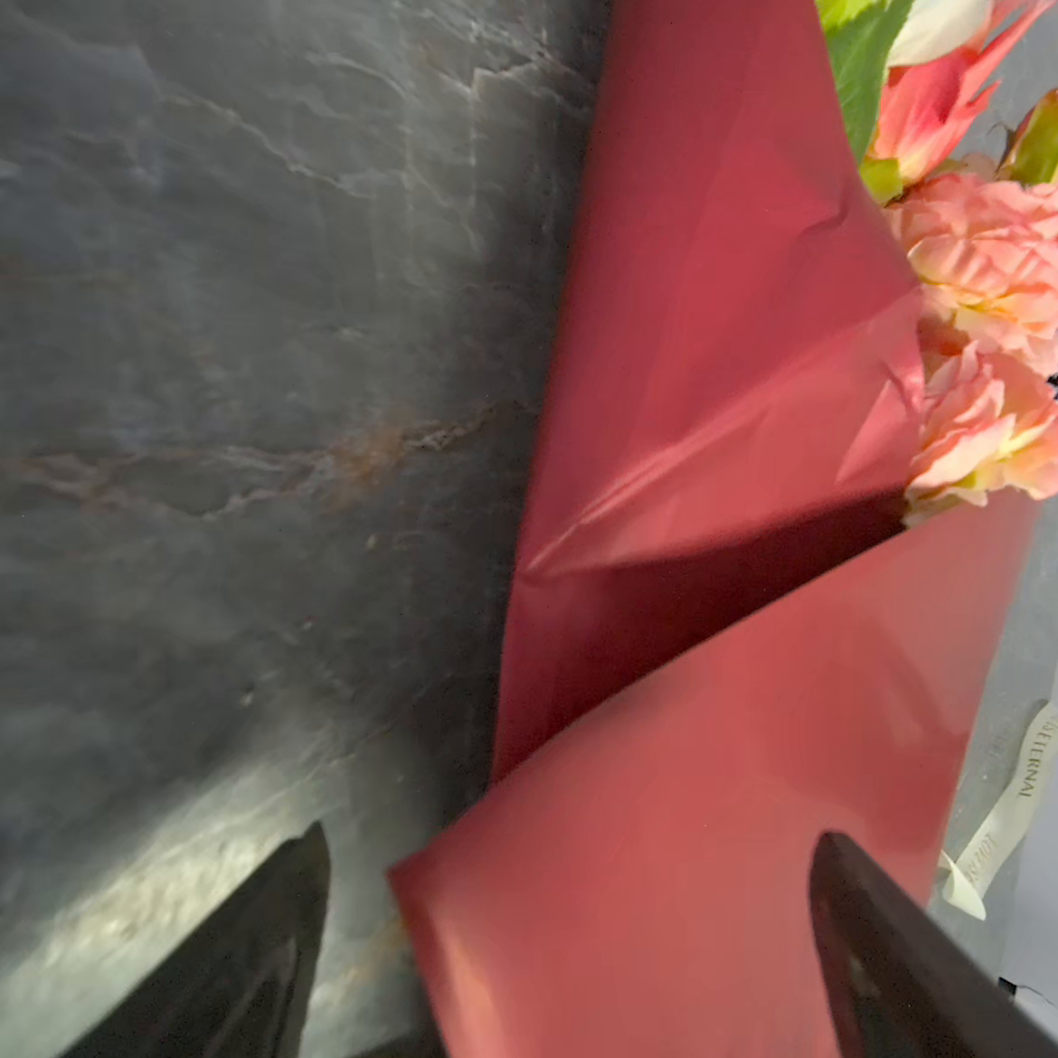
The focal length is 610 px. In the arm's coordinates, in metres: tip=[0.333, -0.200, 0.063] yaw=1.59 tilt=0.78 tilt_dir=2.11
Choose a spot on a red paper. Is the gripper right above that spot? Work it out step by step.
Red paper: at (732, 417)
Going straight down, the gripper lands at: (398, 761)
Gap right in the image ≈ 0.048 m
Gap up in the image ≈ 0.067 m
Image right, in the arm's axes = (cos(yaw), sin(yaw)) = (cos(1.59), sin(1.59)) = (-0.019, 1.000)
Image up, in the arm's axes = (-sin(yaw), cos(yaw)) = (-1.000, -0.019)
Move = gap right * image right + gap up * image up = 0.048 * (-0.019, 1.000) + 0.067 * (-1.000, -0.019) = (-0.068, 0.047) m
Goal = tip + move = (0.333, -0.200) + (-0.068, 0.047) = (0.265, -0.153) m
Length of the move = sqrt((-0.068)^2 + 0.047^2) = 0.083 m
Lined up (within 0.02 m)? 0.083 >= 0.02, so no
